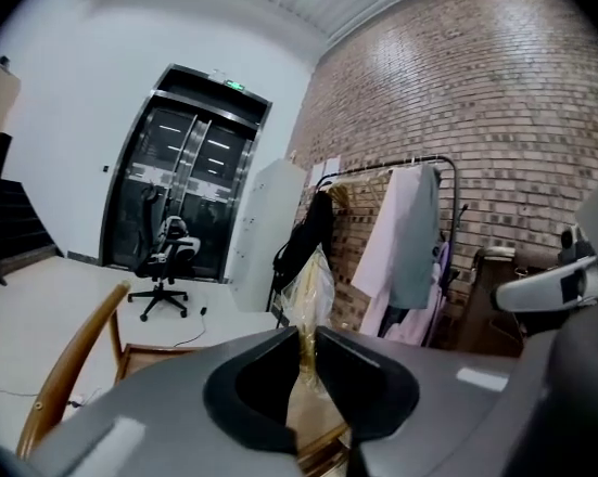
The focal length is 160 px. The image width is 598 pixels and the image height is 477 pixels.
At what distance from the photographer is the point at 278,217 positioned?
1.870 m

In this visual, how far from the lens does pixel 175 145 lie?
202.0cm

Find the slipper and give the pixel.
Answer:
(310, 288)

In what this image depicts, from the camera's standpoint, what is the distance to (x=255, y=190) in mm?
2227

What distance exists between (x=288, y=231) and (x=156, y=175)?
2.176 metres

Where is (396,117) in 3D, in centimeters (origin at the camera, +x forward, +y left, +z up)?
(106.6, -79.1, 101.1)

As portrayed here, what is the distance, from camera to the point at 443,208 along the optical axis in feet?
2.409

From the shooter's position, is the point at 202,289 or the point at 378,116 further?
the point at 202,289

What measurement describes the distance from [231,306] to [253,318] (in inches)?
13.63

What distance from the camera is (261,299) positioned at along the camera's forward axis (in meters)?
1.834

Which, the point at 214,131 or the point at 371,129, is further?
the point at 214,131

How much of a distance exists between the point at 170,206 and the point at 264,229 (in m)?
1.627

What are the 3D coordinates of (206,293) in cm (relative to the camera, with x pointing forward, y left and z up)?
(199.5, 126.2, -73.4)

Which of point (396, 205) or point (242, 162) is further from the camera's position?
point (242, 162)

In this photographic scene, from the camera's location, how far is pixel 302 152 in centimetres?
228.9

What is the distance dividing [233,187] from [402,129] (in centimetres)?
246.1

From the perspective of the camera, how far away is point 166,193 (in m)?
2.057

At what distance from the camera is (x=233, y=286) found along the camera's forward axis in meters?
2.130
